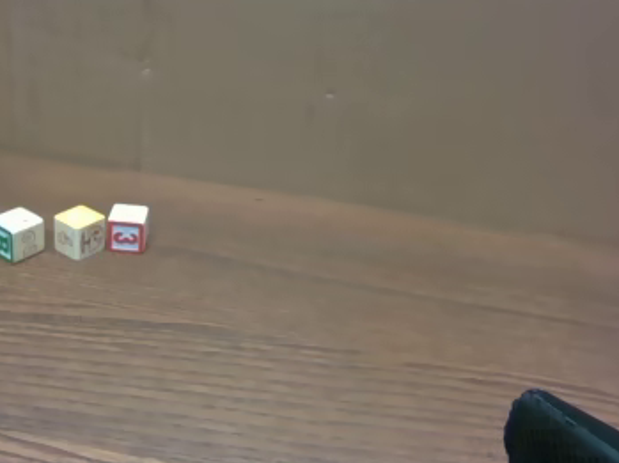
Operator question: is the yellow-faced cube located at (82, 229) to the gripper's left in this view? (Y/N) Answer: Y.
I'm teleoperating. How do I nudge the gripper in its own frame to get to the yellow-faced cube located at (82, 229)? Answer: Left: 12.1 centimetres, down: 13.4 centimetres and forward: 33.4 centimetres.
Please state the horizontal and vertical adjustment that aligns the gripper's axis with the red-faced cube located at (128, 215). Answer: Left: 8.9 centimetres and down: 13.4 centimetres.
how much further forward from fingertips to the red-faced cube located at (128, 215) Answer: 35.9 centimetres.
